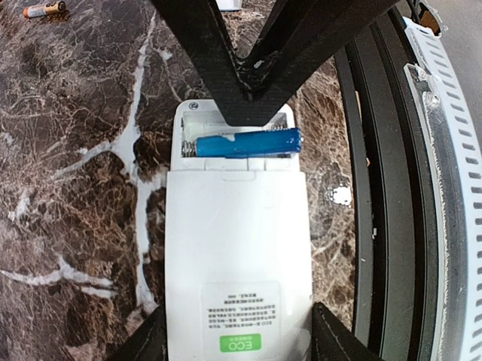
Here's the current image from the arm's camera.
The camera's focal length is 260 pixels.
side shift to align with the blue battery (inches):
right 0.3
Hand cam up/down from the tool axis for the blue battery:
up
the blue battery along-axis offset from the fingertips (inches):
1.3
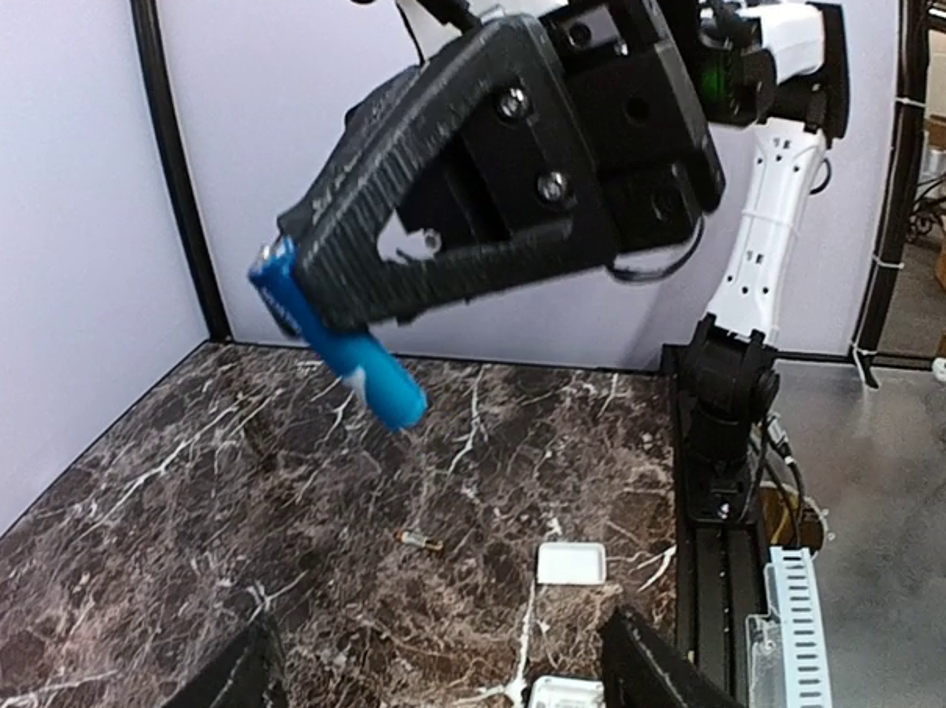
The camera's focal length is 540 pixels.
side shift to align with the blue battery (inches):
left 0.6
Hand cam up/down from the tool axis for the blue battery:
up
the blue battery along-axis offset from the fingertips (inches):
0.9
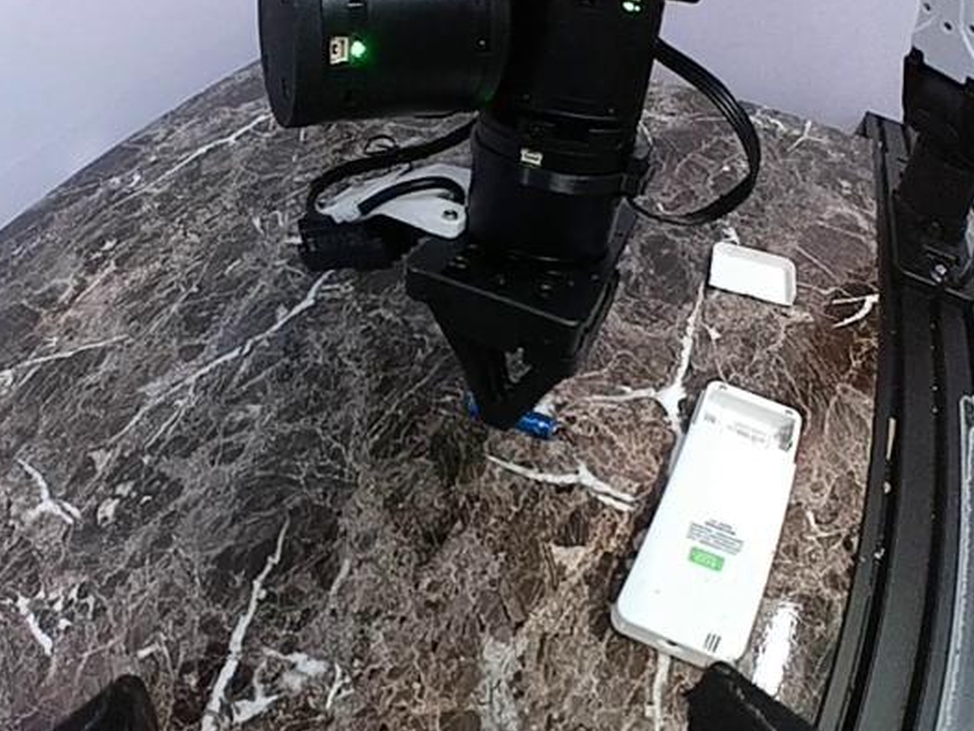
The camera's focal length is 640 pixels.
side shift to align with the blue battery (inches):
right 2.1
the blue battery along-axis offset from the fingertips (inches):
7.8
